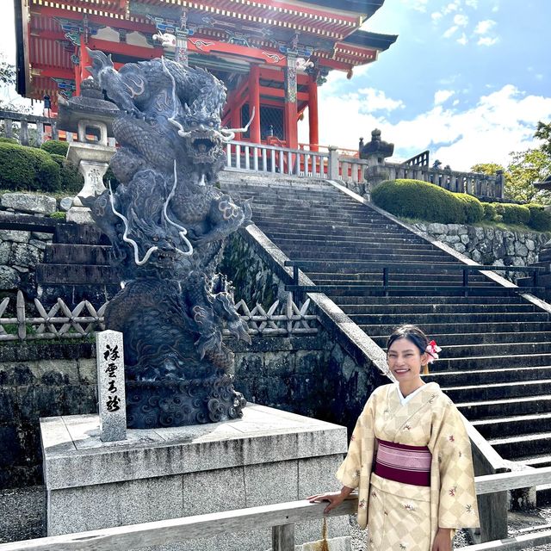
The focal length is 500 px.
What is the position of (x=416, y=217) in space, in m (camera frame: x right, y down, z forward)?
(3.96, -1.64, 14.01)

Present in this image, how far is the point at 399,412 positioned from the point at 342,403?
4.46 metres

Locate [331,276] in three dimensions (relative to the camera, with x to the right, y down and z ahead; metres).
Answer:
(1.04, 0.02, 9.20)

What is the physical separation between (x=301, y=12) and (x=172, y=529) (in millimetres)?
17261

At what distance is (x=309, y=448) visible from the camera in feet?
13.4

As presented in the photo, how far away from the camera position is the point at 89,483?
343 cm

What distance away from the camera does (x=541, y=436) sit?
19.0ft

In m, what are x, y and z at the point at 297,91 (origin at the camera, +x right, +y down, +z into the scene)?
(0.90, -7.51, 20.31)

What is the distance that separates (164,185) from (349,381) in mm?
3533

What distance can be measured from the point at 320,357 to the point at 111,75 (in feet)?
15.1

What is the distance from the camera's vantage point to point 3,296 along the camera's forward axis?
7.98 meters

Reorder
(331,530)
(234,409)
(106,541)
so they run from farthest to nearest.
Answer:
(234,409), (331,530), (106,541)

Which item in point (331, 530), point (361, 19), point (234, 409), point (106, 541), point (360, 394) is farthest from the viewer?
point (361, 19)

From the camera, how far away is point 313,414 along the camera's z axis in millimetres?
7180

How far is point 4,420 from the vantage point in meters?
5.71

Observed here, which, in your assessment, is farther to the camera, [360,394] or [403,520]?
[360,394]

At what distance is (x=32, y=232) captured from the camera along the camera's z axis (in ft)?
29.0

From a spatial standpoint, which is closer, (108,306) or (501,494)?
(501,494)

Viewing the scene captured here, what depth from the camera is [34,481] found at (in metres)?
5.72

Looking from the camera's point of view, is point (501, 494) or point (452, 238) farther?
point (452, 238)

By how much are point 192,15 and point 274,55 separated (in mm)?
3188

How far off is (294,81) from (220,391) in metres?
15.8

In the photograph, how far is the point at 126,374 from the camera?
4.62 meters
